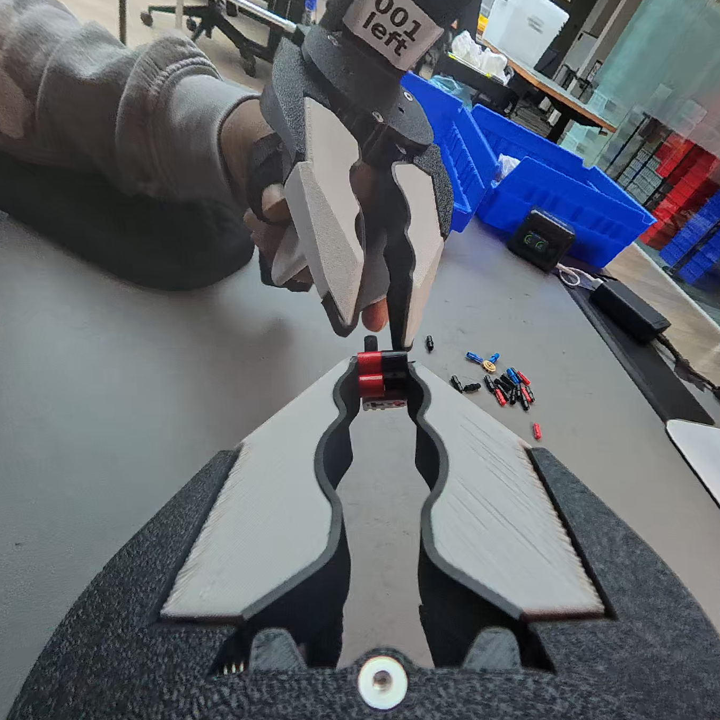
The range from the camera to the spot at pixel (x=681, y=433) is 42.1 cm.
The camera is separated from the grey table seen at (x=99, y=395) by 22.4 cm.
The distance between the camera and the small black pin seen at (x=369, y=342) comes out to 14.9 cm.
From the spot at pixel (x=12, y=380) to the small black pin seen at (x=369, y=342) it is 18.0 cm.
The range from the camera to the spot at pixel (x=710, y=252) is 397.0 cm.
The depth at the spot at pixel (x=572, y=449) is 33.8 cm.
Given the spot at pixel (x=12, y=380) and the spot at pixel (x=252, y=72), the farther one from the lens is the spot at pixel (x=252, y=72).
